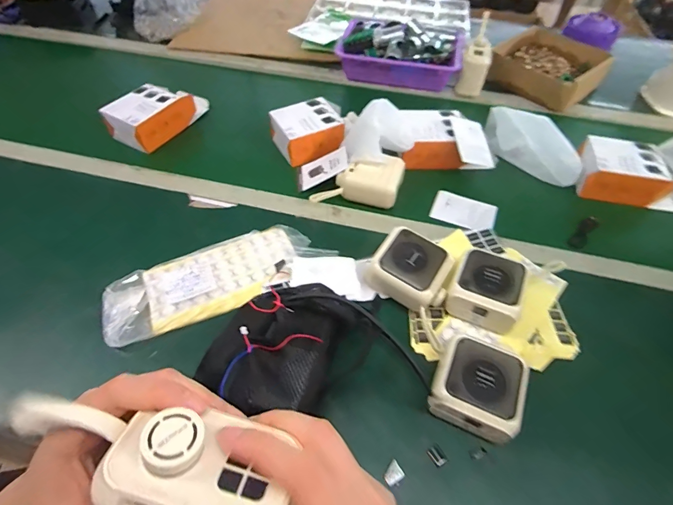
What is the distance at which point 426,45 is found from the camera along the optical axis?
830 mm

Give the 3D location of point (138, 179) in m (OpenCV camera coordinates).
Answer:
(-0.355, -0.130, 0.671)

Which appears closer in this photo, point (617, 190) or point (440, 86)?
point (617, 190)

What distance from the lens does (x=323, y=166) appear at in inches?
26.33

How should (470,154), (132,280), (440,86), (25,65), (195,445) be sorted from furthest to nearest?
(25,65) > (440,86) > (470,154) > (132,280) > (195,445)

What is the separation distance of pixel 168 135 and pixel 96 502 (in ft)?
2.384

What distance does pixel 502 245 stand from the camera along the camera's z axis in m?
0.570

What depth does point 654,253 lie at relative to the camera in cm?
63.5

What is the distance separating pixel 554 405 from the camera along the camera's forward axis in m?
0.431

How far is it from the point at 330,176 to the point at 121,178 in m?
0.380

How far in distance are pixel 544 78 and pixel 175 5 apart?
960 mm

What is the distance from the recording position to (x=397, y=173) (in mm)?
624

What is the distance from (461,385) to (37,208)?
70.8cm

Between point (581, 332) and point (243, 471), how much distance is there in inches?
19.36

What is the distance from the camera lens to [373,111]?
0.639 meters

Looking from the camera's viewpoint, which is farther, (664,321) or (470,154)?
(470,154)

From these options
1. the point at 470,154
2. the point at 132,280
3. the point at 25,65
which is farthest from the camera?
the point at 25,65

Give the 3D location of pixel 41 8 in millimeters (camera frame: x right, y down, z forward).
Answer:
(-820, -678, 1038)

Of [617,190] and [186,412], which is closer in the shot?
[186,412]

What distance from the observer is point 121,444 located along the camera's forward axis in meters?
0.166

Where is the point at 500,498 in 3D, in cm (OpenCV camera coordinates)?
(16.7, 25.0, 38.0)

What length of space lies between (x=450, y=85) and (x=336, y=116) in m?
0.318

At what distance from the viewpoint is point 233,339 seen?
1.262 ft
